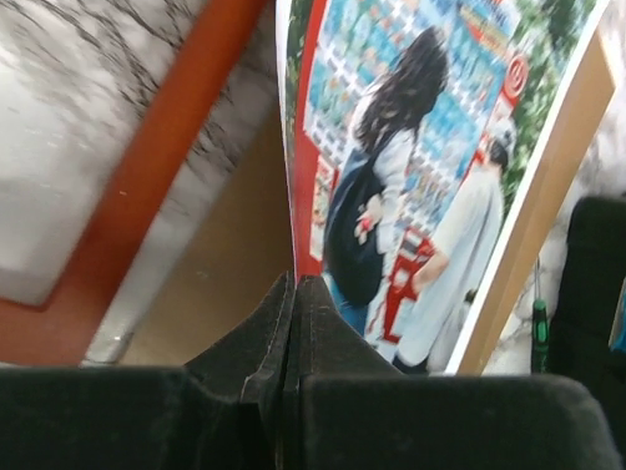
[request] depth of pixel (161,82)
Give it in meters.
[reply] Pixel (161,82) sits about 0.178 meters away.
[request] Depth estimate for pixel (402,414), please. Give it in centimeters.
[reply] I'd say 3.2 centimeters.
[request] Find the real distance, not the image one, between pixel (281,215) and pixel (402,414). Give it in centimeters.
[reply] Estimated: 21.5 centimeters.
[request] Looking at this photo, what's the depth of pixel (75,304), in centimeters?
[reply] 17.4 centimeters, roughly.
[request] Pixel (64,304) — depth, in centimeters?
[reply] It's roughly 17.2 centimeters from the lens.
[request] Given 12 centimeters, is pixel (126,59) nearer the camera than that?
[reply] no
